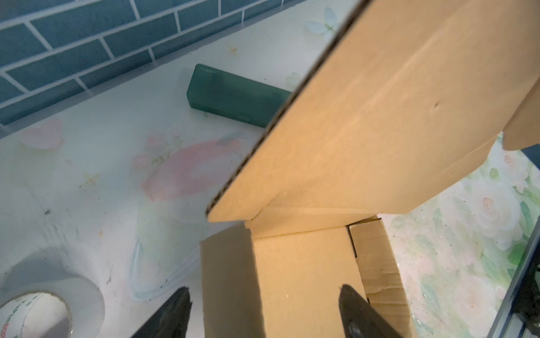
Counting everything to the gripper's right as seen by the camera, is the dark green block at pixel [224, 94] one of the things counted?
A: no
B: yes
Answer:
A
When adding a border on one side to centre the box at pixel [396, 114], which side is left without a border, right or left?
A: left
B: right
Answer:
A
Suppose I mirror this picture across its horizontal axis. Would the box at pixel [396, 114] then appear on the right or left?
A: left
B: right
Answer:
B
